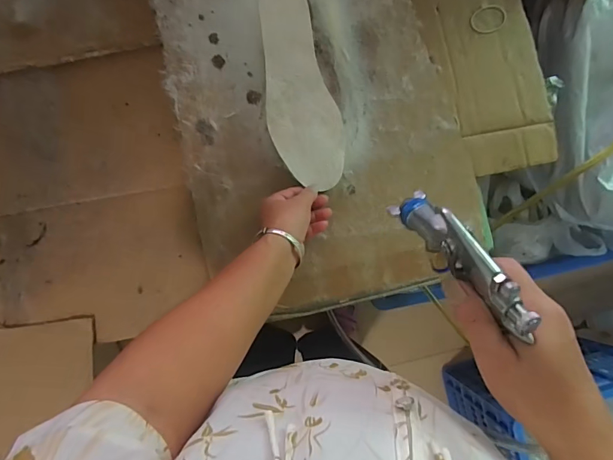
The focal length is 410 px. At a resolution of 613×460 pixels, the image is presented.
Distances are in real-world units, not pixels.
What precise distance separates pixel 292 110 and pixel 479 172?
28.0 centimetres

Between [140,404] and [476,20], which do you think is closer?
[140,404]

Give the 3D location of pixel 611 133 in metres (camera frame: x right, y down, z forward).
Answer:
(0.463, -0.147, 0.607)

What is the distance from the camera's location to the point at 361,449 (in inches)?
9.62

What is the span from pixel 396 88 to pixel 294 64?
14.4 centimetres

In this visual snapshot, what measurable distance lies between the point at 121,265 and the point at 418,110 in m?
0.46

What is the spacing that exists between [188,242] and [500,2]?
1.867ft

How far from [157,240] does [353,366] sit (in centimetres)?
33.0

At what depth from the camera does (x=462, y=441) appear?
0.26 metres

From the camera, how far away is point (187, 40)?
0.53 metres

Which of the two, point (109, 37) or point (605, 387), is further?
point (605, 387)

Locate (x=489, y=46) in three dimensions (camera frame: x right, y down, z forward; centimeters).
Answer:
(26.7, -26.7, 57.8)

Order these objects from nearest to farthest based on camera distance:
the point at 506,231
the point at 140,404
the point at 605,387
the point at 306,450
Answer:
the point at 306,450
the point at 140,404
the point at 506,231
the point at 605,387

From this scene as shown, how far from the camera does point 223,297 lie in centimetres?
36.5

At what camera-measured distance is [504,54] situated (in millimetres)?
578

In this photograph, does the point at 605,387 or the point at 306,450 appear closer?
the point at 306,450

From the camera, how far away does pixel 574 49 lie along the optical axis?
609mm

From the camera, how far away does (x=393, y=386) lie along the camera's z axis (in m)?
0.30

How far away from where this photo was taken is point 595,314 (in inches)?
53.12

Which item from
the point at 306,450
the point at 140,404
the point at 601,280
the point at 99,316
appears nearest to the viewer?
the point at 306,450

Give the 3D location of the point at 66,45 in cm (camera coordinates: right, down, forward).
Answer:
(-32.2, -24.9, 53.7)

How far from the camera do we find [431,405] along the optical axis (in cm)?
28.3

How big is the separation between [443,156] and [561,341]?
1.149 ft
